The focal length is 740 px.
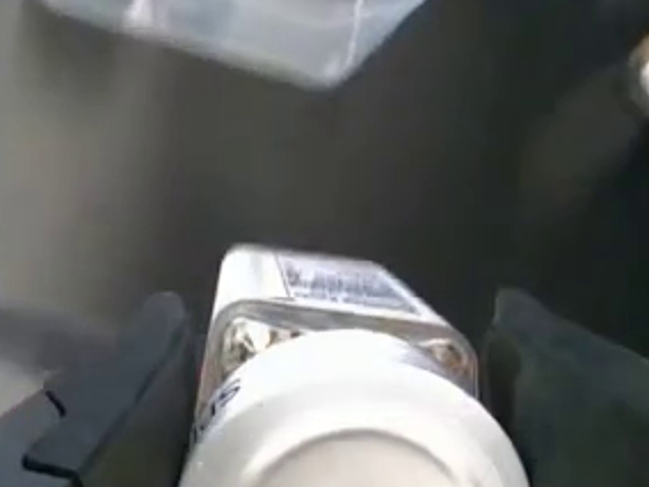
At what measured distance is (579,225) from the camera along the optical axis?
41.9 cm

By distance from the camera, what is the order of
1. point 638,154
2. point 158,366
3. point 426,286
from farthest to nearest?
point 638,154 → point 426,286 → point 158,366

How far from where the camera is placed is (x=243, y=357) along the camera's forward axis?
9.8 cm

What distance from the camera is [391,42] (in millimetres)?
419

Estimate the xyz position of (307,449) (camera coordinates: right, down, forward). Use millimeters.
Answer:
(-2, 21, 78)

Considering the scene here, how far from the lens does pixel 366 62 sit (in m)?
0.408

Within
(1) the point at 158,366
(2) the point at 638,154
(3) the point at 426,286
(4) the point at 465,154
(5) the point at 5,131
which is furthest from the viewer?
(2) the point at 638,154

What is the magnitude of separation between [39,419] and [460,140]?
36.6 cm

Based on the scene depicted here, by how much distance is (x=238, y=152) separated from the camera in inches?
14.26

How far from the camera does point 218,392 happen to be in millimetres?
90

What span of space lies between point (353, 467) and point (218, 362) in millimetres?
30

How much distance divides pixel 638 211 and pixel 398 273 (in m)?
0.163

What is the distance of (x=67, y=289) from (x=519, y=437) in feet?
0.837

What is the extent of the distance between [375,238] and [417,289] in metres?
0.032

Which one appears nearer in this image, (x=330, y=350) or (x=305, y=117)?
(x=330, y=350)

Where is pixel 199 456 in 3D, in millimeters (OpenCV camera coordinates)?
(-14, 23, 80)

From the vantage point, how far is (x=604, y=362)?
3.29 inches

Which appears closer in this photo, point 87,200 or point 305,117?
point 87,200

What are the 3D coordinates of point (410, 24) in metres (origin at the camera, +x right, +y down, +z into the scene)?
(0.049, -0.127, 0.428)

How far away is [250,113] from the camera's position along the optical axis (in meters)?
0.372

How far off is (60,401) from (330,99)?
13.21 inches

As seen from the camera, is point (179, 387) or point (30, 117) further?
point (30, 117)

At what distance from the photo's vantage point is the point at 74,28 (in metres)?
0.354
